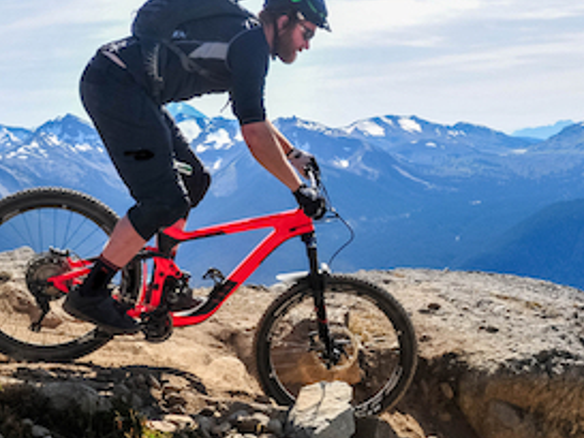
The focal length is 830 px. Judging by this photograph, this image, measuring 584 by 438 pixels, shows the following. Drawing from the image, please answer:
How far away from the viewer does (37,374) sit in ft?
29.0

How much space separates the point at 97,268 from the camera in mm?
8691

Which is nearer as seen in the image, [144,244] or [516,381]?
[144,244]

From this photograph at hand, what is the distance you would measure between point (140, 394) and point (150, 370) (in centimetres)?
73

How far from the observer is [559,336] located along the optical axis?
38.4ft

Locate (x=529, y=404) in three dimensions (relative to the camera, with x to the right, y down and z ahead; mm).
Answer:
(3108, 2460, 10548)

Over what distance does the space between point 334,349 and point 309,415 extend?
1.19m

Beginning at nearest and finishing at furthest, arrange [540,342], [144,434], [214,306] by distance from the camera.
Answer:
[144,434] < [214,306] < [540,342]

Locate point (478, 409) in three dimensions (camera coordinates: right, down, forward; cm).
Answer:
(241, 248, 1052)

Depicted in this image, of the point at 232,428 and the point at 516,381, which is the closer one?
the point at 232,428

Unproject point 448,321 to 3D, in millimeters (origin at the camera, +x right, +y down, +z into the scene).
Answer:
(2305, 1526, 12082)

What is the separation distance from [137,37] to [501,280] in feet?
32.5

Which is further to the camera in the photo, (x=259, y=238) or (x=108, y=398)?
(x=259, y=238)

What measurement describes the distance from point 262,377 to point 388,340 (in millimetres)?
1999

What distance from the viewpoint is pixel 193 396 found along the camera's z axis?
9.21 metres

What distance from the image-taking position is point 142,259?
909 cm

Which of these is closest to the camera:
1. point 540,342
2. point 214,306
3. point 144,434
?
point 144,434

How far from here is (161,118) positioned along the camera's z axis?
333 inches

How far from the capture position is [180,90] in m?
8.60

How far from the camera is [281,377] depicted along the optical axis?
10.2 metres

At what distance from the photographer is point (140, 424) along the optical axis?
7982 millimetres

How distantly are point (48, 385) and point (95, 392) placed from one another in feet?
1.35

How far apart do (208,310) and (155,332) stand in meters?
0.60
